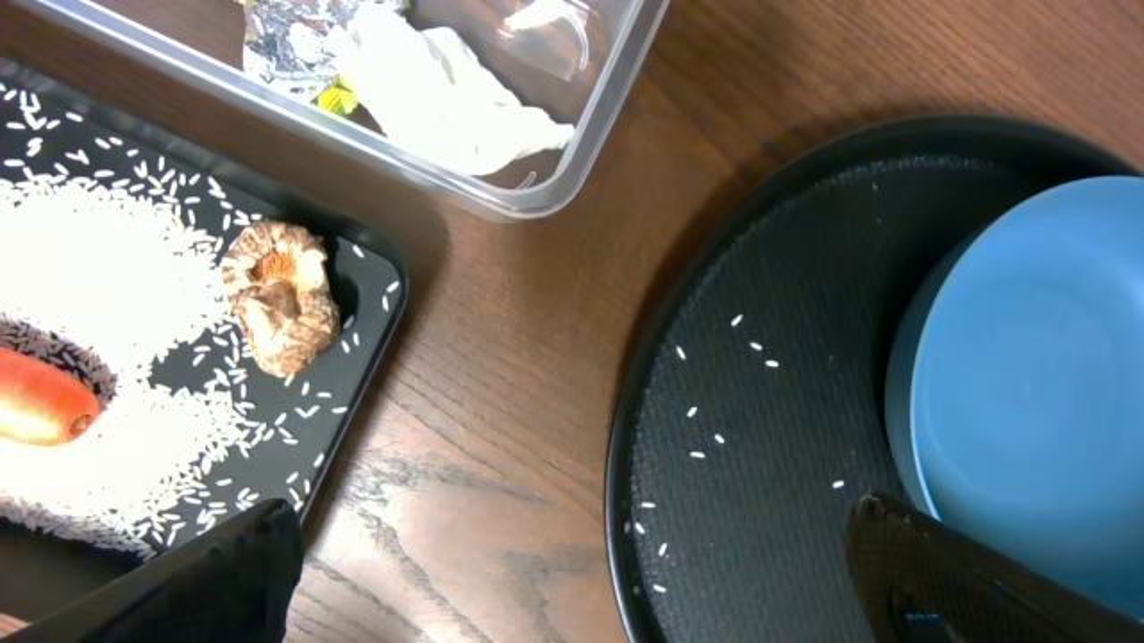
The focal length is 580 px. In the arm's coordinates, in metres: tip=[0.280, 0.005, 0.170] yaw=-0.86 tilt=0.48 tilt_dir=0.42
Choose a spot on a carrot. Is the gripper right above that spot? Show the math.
Carrot: at (49, 408)
Spot straight below the gripper: (518, 394)
Error right in the picture ~ -0.188 m
Error up in the picture ~ -0.002 m
Picture right, in the arm's axes = (cos(yaw), sin(yaw)) = (cos(-0.86), sin(-0.86)) = (0.652, -0.758)
Picture up, in the arm's axes = (-sin(yaw), cos(yaw)) = (0.758, 0.652)
Move = error right * picture right + error up * picture up = -0.188 * (0.652, -0.758) + (-0.002) * (0.758, 0.652) = (-0.124, 0.141) m
Goal = tip + move = (0.280, 0.005) + (-0.124, 0.141) = (0.156, 0.146) m
Length of the move = sqrt((-0.124)**2 + 0.141**2) = 0.188 m
Lined up (within 0.02 m)? 0.188 >= 0.02, so no
